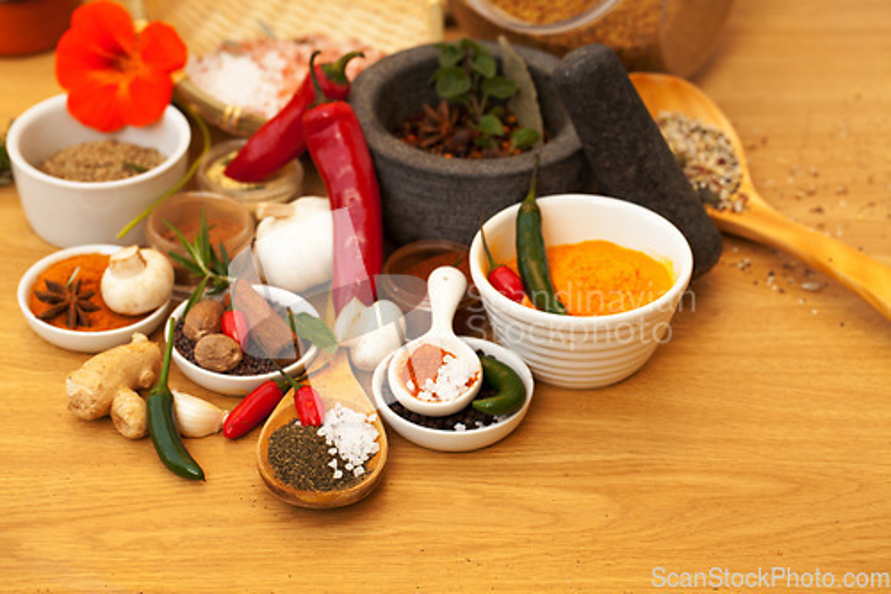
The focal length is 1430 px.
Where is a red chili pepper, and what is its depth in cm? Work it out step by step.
Pixel: (348, 195)
Edges: (316, 52), (366, 304)
Apparent span = √((366 − 316)² + (304 − 52)²) = 257 px
Physical span ≈ 12.8 cm
Depth = focal length × physical span ÷ apparent span = 1430 × 12.8 ÷ 257 = 71.2 cm
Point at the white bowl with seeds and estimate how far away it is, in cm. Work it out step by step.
Pixel: (91, 197)
Edges: (15, 179), (186, 166)
Apparent span = √((186 − 15)² + (179 − 166)²) = 171 px
Physical span ≈ 8.8 cm
Depth = focal length × physical span ÷ apparent span = 1430 × 8.8 ÷ 171 = 73.6 cm
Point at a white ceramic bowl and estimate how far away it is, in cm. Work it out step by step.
Pixel: (583, 334)
Edges: (523, 359), (658, 214)
Apparent span = √((658 − 523)² + (359 − 214)²) = 198 px
Physical span ≈ 9.1 cm
Depth = focal length × physical span ÷ apparent span = 1430 × 9.1 ÷ 198 = 65.7 cm
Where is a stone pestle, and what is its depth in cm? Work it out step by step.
Pixel: (631, 147)
Edges: (567, 54), (711, 266)
Apparent span = √((711 − 567)² + (266 − 54)²) = 256 px
Physical span ≈ 12.4 cm
Depth = focal length × physical span ÷ apparent span = 1430 × 12.4 ÷ 256 = 69.3 cm
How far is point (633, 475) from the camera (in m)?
0.64
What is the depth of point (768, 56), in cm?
93.0
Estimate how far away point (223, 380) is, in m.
0.66
